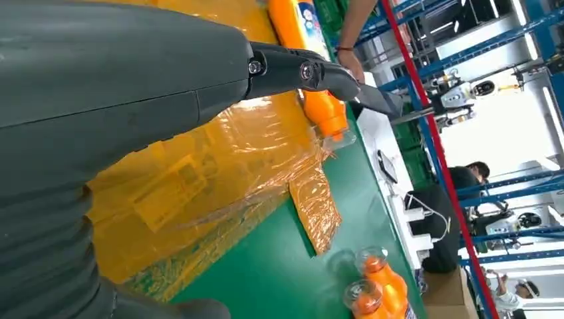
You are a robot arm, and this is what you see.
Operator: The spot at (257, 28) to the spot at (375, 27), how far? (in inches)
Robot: 93.3 in.
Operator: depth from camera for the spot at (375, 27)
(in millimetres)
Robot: 2479 mm.
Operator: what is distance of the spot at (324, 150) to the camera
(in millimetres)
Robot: 564 mm.
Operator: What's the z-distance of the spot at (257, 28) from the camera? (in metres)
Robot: 0.472 m.
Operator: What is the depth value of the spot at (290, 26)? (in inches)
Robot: 18.8 in.
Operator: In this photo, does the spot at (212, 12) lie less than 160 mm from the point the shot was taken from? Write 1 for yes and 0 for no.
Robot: 0
